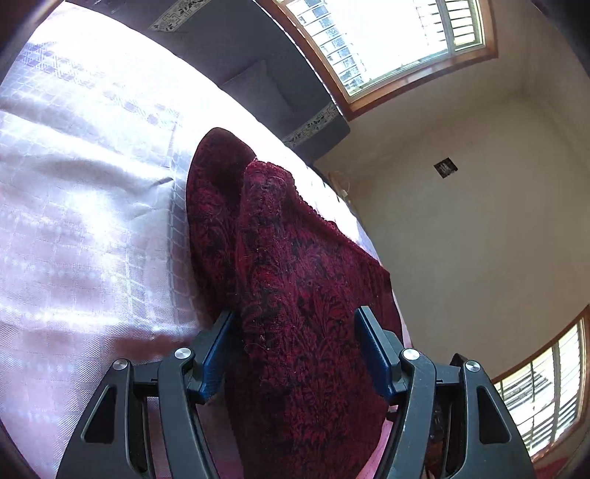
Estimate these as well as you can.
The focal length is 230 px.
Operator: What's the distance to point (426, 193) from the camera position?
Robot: 66.0 in
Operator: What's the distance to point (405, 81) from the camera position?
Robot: 48.0 in
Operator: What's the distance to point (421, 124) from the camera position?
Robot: 62.0 in
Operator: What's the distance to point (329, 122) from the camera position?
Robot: 48.7 in
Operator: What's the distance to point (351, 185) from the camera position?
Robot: 81.1 in
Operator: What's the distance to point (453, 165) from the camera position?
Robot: 61.4 in
